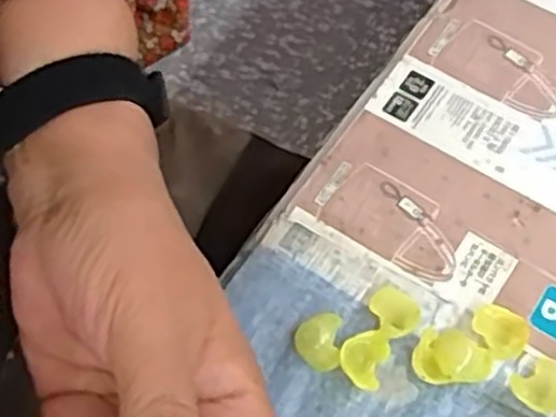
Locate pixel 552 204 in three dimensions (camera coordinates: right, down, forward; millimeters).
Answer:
(119, -2, 333)

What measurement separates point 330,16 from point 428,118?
1.016 m

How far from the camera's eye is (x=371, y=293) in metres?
0.320

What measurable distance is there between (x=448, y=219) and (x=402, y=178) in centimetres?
2.8

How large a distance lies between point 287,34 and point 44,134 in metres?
1.077

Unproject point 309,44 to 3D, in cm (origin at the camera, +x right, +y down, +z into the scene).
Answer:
(5.2, -27.5, 130.7)

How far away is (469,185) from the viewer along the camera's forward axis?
1.114 ft

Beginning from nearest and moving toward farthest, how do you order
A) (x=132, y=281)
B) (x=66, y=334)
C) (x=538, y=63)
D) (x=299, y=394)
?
1. (x=132, y=281)
2. (x=66, y=334)
3. (x=299, y=394)
4. (x=538, y=63)

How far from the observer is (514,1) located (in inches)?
15.11

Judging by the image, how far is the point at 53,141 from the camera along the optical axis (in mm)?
279

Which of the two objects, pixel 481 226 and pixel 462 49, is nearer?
pixel 481 226

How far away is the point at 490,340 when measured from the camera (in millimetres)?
302

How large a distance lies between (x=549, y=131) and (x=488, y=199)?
0.046 m

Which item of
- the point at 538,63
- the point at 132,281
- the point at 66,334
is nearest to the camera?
the point at 132,281

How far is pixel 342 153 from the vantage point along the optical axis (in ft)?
1.153

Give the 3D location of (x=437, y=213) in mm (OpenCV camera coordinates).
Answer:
(69, 2, 335)

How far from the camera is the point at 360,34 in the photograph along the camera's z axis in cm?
130.7

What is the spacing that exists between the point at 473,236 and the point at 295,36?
1.037m

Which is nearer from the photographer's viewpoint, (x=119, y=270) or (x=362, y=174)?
(x=119, y=270)

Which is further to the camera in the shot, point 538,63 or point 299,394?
point 538,63

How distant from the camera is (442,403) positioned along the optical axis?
0.976 feet

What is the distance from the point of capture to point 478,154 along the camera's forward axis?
347mm

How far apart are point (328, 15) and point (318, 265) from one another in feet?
3.505
